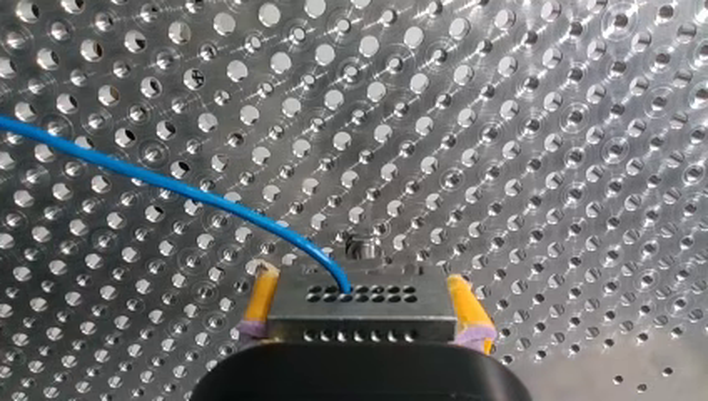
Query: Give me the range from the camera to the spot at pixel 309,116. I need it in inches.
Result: 9.3 inches
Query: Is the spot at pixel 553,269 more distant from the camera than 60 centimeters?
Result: Nope
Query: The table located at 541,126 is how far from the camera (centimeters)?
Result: 24.1 centimeters
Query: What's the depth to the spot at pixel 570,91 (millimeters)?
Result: 235 millimeters
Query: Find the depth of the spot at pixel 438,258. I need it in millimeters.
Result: 270 millimeters
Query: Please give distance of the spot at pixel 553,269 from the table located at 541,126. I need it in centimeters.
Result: 8.2 centimeters
